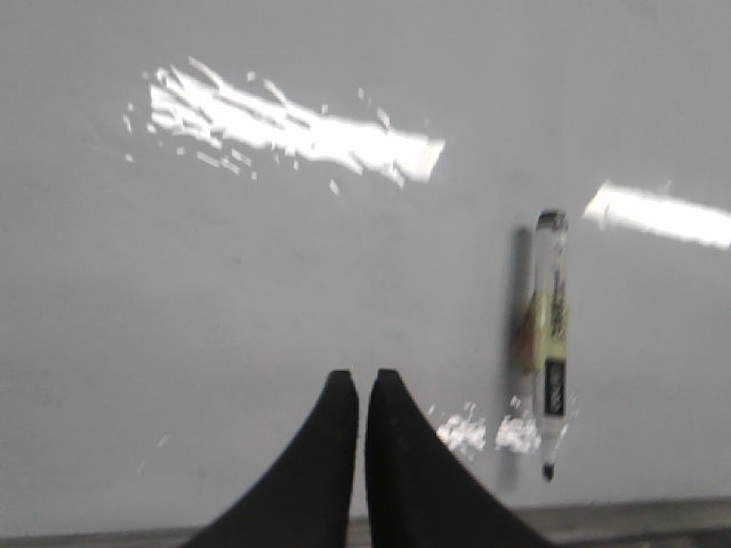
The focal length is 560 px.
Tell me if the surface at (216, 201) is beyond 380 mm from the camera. no
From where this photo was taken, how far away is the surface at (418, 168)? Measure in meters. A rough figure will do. 0.28 m
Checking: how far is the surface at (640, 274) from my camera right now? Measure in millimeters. 344 mm
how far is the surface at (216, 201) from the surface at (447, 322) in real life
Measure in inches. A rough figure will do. 5 in
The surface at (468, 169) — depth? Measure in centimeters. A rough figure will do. 30 cm
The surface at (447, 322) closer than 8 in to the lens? no
